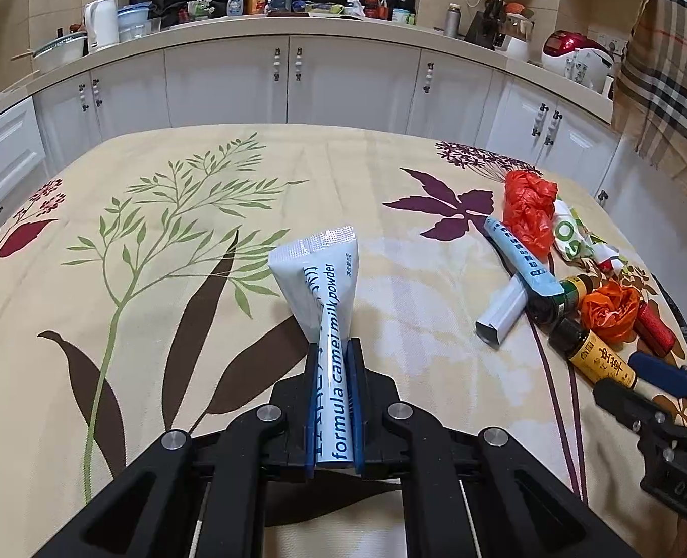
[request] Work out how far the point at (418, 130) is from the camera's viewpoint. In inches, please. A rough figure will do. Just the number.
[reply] 41
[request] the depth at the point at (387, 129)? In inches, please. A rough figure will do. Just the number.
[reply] 41
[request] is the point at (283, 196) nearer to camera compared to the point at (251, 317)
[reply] No.
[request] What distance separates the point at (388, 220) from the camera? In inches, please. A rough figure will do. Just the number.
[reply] 9
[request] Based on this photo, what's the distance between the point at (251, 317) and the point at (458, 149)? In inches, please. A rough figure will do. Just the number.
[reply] 13
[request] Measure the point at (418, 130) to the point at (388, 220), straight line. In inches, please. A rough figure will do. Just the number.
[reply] 39
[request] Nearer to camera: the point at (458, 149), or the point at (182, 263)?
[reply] point at (182, 263)
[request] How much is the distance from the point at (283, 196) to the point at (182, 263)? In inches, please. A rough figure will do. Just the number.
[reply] 4
